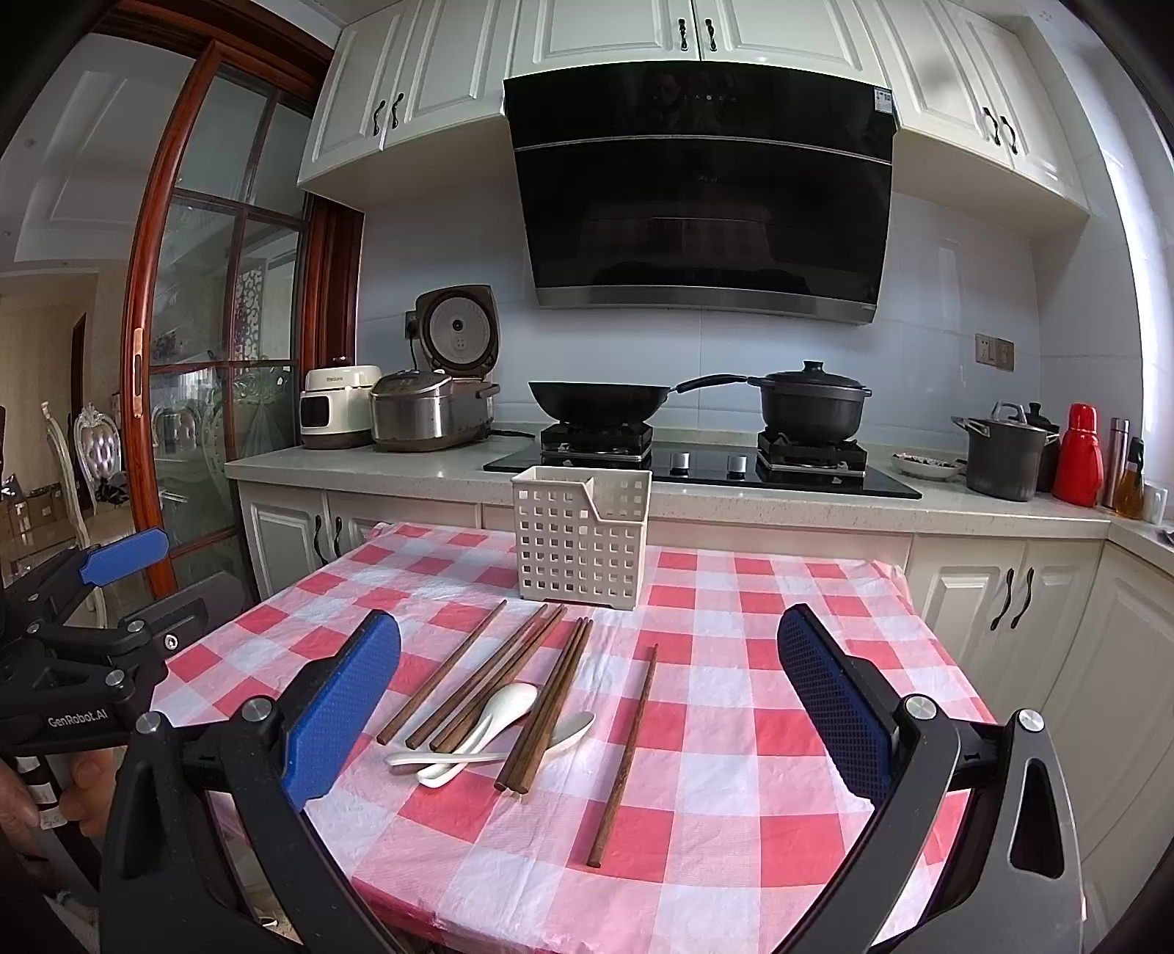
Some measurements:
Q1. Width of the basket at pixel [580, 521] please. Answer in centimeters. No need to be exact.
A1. 15 centimeters.

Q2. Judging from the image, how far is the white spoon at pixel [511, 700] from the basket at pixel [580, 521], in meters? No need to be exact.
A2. 0.22 meters.

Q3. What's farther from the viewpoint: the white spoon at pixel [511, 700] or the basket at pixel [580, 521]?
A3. The basket.

